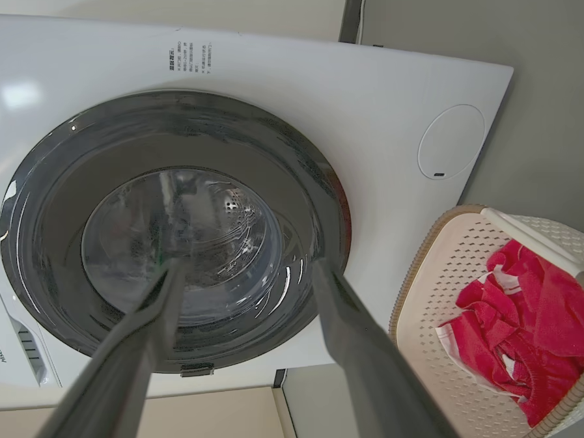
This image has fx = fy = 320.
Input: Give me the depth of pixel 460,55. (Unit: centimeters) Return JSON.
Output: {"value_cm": 59.0}
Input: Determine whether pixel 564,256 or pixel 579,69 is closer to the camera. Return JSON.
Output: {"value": "pixel 564,256"}
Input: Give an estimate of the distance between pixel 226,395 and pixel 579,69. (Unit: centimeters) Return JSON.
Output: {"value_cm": 172.3}
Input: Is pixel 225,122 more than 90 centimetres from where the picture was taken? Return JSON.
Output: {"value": false}
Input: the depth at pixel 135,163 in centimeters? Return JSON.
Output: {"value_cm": 38.2}
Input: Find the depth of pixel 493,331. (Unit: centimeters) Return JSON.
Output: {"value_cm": 48.9}
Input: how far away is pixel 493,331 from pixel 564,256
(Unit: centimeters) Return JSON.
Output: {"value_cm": 22.4}
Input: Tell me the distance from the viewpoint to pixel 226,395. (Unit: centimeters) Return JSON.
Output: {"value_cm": 156.6}
